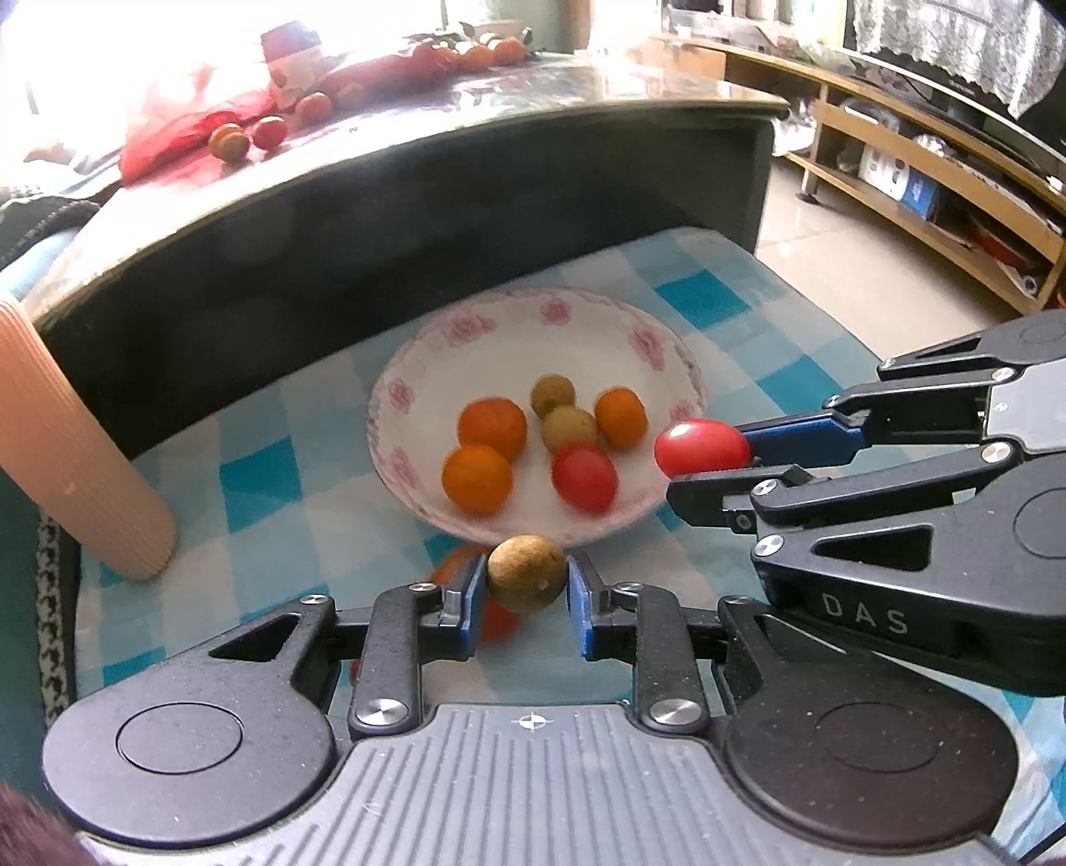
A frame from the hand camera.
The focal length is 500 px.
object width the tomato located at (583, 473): 0.03 m
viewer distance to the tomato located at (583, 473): 0.23 m
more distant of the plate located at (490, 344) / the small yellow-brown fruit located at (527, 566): the plate
